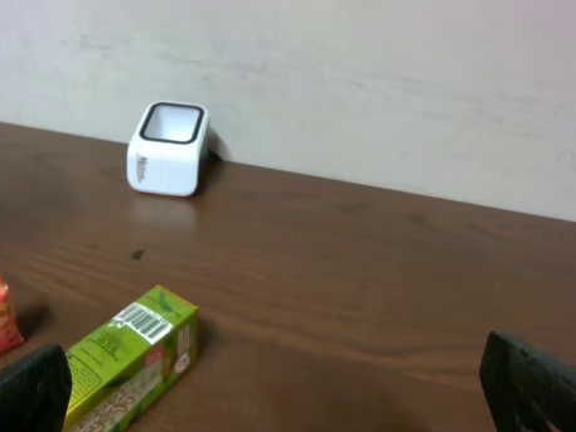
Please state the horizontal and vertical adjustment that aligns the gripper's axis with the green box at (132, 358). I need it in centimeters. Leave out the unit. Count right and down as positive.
-7, 9
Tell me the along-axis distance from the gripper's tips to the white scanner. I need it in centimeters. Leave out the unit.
41
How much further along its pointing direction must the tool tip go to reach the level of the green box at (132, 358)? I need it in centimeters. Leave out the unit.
10
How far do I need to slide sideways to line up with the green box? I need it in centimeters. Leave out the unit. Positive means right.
-7
